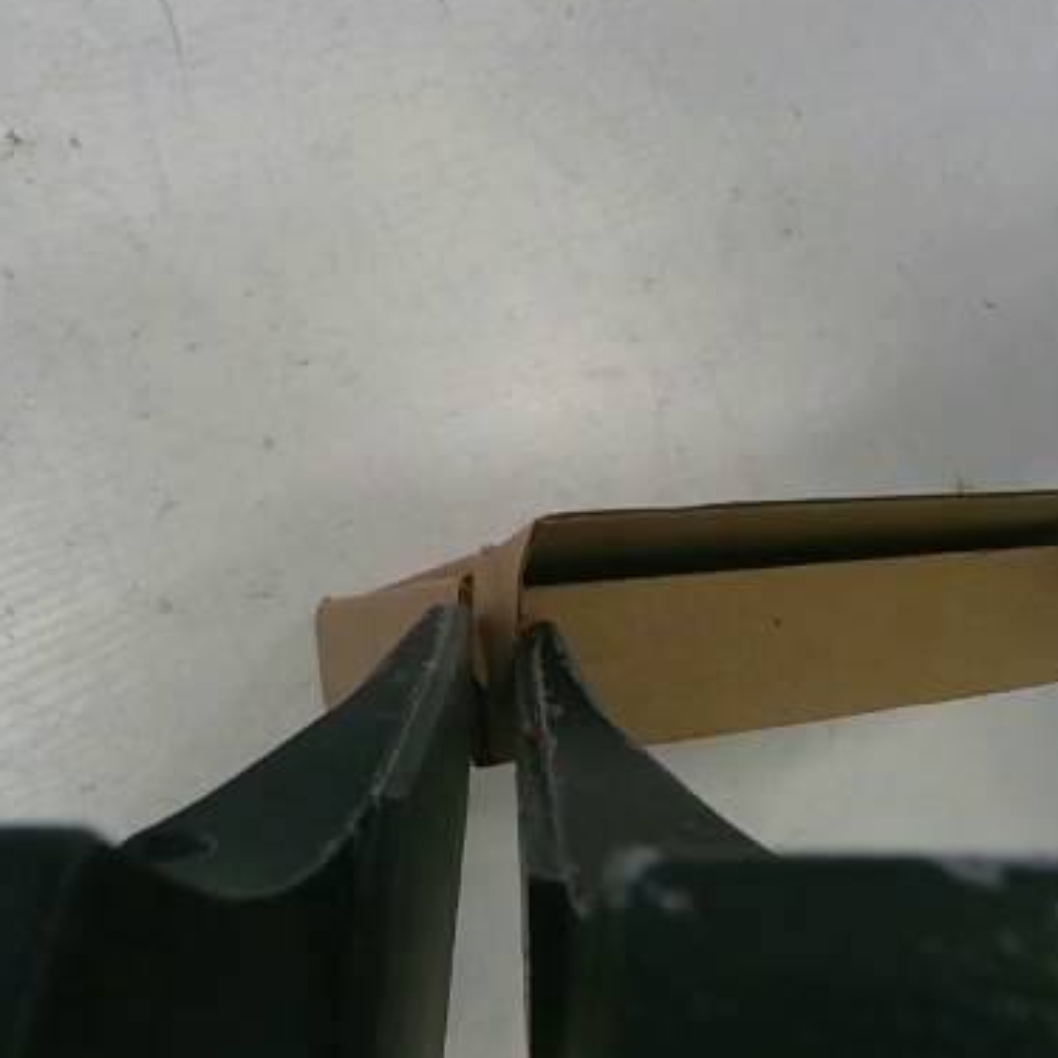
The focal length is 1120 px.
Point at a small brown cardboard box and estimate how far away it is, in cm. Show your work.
Pixel: (714, 620)
Endpoints: (764, 504), (790, 723)
Size in the image = √((790 − 764)² + (723 − 504)²) = 221 px
Actual size ≈ 3.3 cm
Distance from the camera = focal length × actual size / size in the image = 1120 × 3.3 / 221 = 16.7 cm
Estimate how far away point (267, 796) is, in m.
0.085
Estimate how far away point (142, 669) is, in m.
0.209
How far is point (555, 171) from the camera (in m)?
0.274
